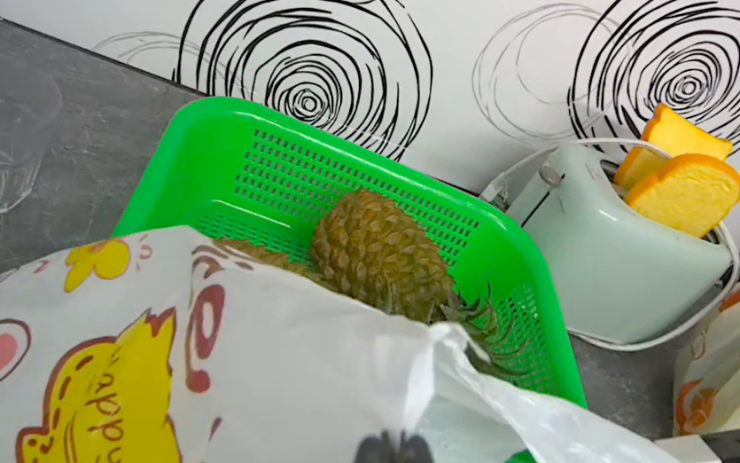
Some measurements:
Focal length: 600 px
Question: Let me know the depth of point [278, 200].
1: 59.0 centimetres
2: 27.7 centimetres
Answer: 1

Question: Compare point [372, 270] with point [501, 334]: which one is closer to the camera?
1: point [372, 270]
2: point [501, 334]
Answer: 1

Question: Find the distance between point [454, 232] and the camera.
1: 33.9 centimetres
2: 208.5 centimetres
3: 113.8 centimetres
4: 62.1 centimetres
Answer: 4

